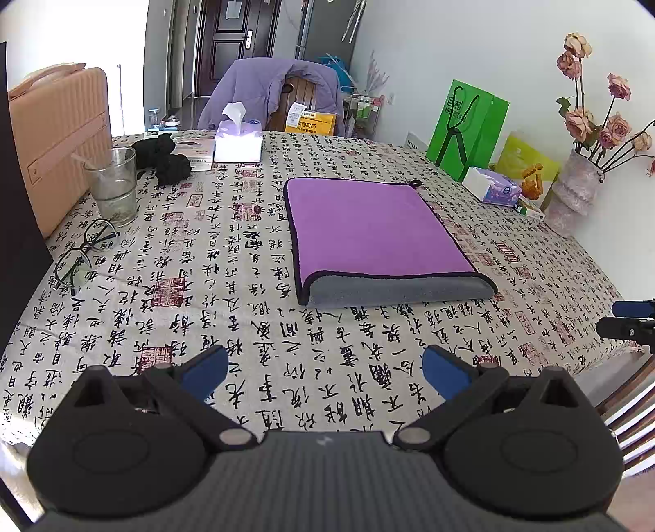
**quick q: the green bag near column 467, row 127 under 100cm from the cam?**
yes

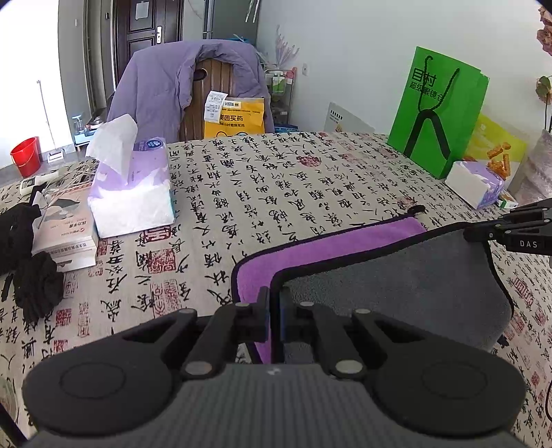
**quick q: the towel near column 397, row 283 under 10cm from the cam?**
no

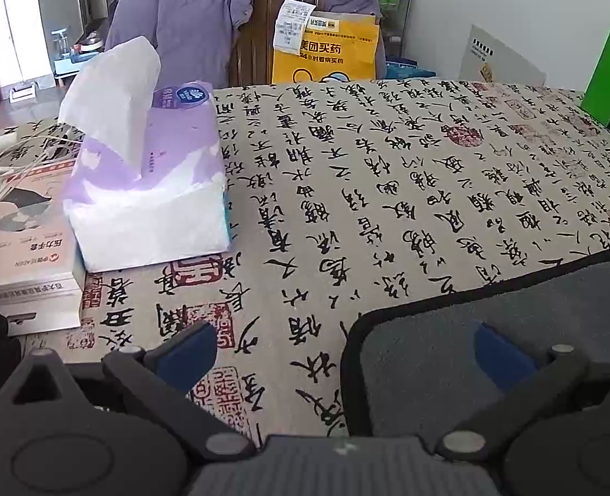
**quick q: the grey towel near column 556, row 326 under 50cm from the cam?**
yes

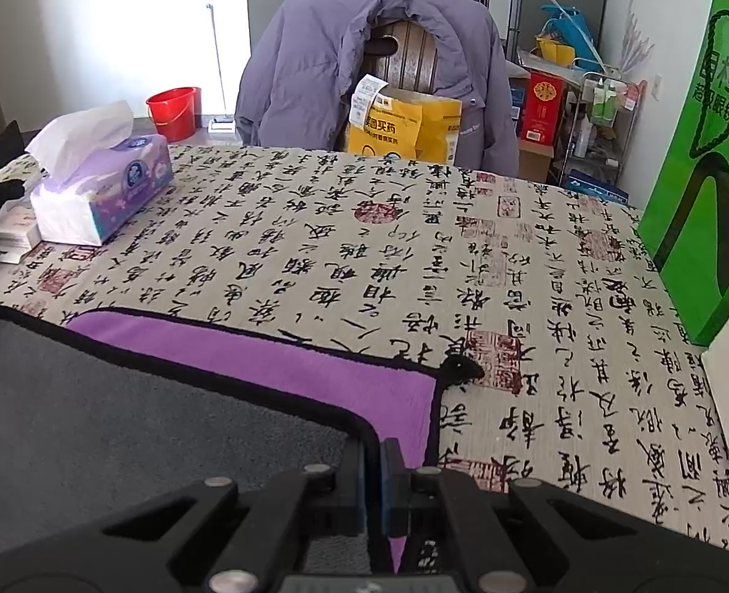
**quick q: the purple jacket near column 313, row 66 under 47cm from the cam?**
no

